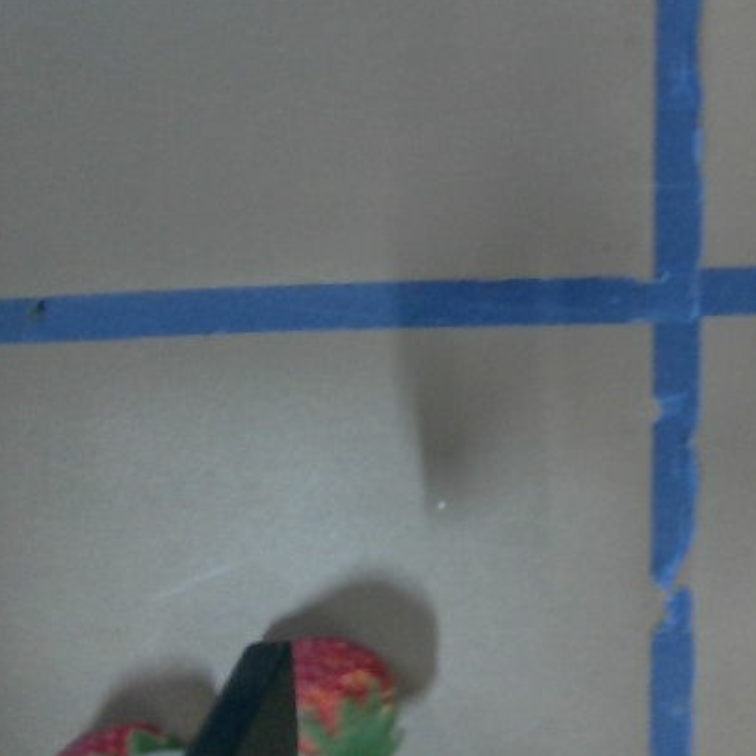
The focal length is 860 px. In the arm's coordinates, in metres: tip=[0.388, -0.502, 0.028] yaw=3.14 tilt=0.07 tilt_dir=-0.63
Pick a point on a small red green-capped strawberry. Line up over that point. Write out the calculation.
Small red green-capped strawberry: pixel (97, 749)
Spot straight below the gripper: (549, 599)
Offset right in the picture ≈ -0.096 m
Offset up in the picture ≈ -0.025 m
Picture right, in the arm's axes = (cos(yaw), sin(yaw)) = (cos(3.14), sin(3.14)) = (-1.000, 0.002)
Picture up, in the arm's axes = (-sin(yaw), cos(yaw)) = (-0.002, -1.000)
Move = offset right × picture right + offset up × picture up = -0.096 × (-1.000, 0.002) + (-0.025) × (-0.002, -1.000) = (0.096, 0.025) m
Goal = tip + move = (0.388, -0.502) + (0.096, 0.025) = (0.484, -0.477) m
Length of the move = √(0.096² + 0.025²) = 0.099 m
Already lined up (within 0.02 m)? 0.099 ≥ 0.02, so no
